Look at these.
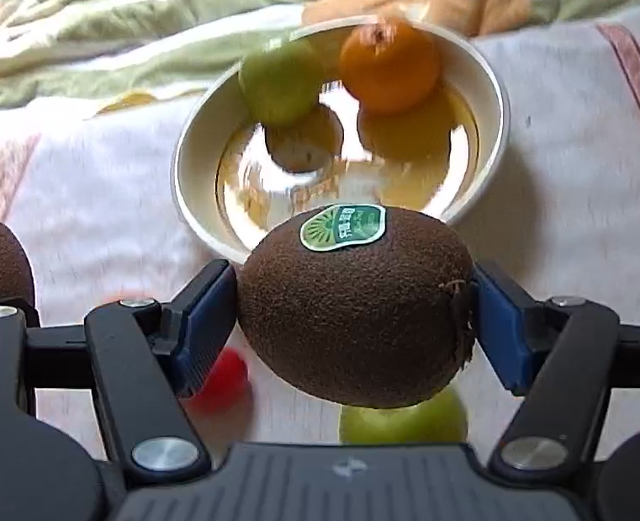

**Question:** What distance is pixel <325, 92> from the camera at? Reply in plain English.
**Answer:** That's 40.5 cm.

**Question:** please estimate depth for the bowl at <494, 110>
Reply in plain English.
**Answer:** Looks like 33.0 cm.

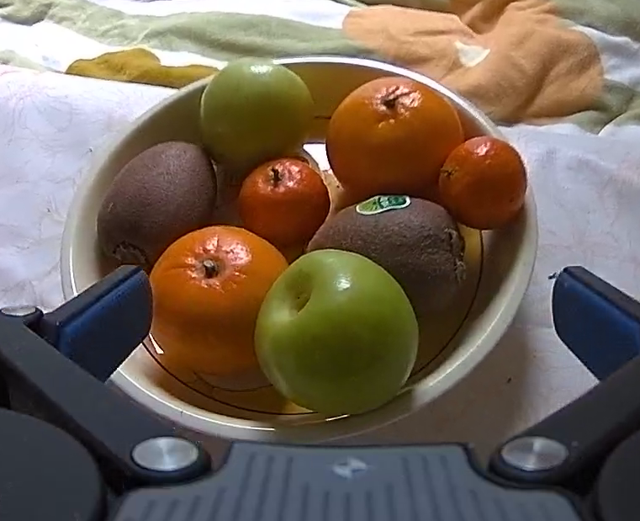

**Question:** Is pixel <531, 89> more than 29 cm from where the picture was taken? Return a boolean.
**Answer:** True

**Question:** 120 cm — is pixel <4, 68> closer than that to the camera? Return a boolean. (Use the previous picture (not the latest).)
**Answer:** True

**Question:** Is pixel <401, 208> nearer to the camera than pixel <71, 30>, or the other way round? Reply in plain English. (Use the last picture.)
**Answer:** Pixel <401, 208> is closer.

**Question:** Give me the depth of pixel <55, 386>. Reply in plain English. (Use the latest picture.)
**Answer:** Roughly 7.5 cm from the viewpoint.

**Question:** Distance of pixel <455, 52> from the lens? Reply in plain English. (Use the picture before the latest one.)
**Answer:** Depth: 36.3 cm.

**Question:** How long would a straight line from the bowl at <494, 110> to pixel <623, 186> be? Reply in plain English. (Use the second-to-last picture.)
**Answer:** My estimate is 8.4 cm.

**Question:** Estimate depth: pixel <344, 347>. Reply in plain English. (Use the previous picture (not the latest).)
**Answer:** 12.6 cm from the camera.

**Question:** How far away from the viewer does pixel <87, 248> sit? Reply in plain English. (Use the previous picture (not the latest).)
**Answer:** Somewhere near 39.6 cm.

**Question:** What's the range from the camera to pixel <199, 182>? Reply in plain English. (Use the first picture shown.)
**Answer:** Roughly 37.4 cm from the viewpoint.

